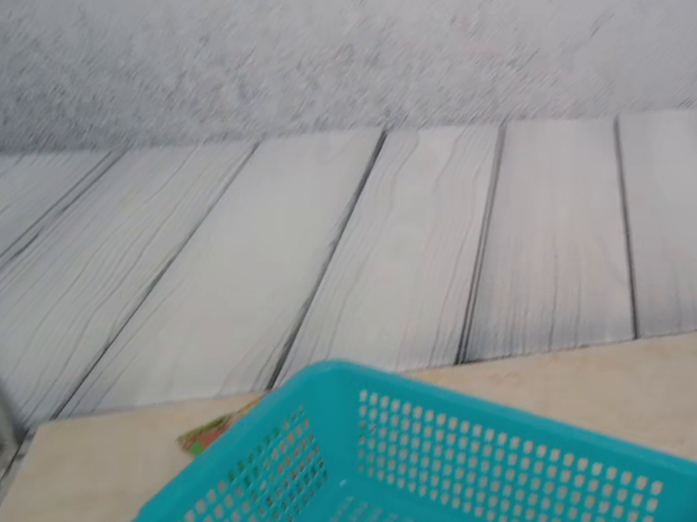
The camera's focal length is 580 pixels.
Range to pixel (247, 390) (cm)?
61.8 cm.
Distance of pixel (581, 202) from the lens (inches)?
24.4 in.
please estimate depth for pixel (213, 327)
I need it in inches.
23.4 in.
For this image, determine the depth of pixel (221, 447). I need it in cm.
40.4 cm.
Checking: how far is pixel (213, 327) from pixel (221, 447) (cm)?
20.4 cm.
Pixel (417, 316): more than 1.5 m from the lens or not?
No.
